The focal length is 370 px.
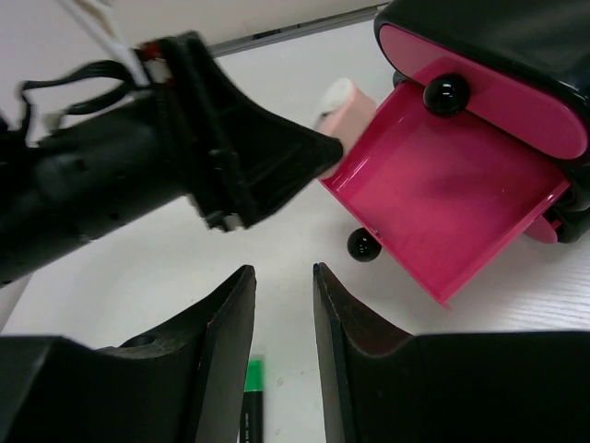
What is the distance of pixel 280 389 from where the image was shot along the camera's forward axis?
375mm

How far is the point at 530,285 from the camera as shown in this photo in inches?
12.11

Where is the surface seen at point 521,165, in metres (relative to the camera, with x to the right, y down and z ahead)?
(0.172, -0.045, 0.276)

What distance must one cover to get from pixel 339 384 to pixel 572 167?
9.09 inches

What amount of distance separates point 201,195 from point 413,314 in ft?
0.804

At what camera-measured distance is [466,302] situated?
12.81 inches

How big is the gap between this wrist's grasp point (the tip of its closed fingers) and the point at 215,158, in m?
0.069

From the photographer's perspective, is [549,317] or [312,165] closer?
[312,165]

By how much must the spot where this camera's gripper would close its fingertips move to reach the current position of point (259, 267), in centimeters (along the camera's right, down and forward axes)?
(-4.1, 3.4, 30.7)

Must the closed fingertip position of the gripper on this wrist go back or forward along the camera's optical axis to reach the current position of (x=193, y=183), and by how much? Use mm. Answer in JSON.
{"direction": "forward", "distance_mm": 32}

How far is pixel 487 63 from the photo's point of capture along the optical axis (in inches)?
8.29

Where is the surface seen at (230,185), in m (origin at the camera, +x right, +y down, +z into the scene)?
(-0.034, -0.020, 0.187)

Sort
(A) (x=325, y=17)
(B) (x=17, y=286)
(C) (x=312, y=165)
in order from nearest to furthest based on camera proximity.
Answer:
(C) (x=312, y=165)
(A) (x=325, y=17)
(B) (x=17, y=286)

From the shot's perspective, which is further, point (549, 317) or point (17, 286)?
point (17, 286)

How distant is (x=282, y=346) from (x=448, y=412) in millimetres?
385

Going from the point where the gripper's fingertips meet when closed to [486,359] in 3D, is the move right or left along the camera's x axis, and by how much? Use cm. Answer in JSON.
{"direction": "right", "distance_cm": 2.2}

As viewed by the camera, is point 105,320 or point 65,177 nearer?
point 65,177

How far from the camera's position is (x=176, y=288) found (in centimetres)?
51.2

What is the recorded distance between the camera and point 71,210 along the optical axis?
16.6 cm

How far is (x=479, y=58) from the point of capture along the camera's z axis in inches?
8.42

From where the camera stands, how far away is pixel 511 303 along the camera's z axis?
0.309 m

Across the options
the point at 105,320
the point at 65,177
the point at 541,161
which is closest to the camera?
the point at 65,177

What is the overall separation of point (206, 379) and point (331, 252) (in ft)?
1.145

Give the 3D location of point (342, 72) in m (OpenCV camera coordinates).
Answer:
(0.068, -0.227, 0.543)

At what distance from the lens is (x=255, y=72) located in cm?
65.6

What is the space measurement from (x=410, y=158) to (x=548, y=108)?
0.143 m

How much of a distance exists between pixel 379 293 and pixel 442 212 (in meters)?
0.111
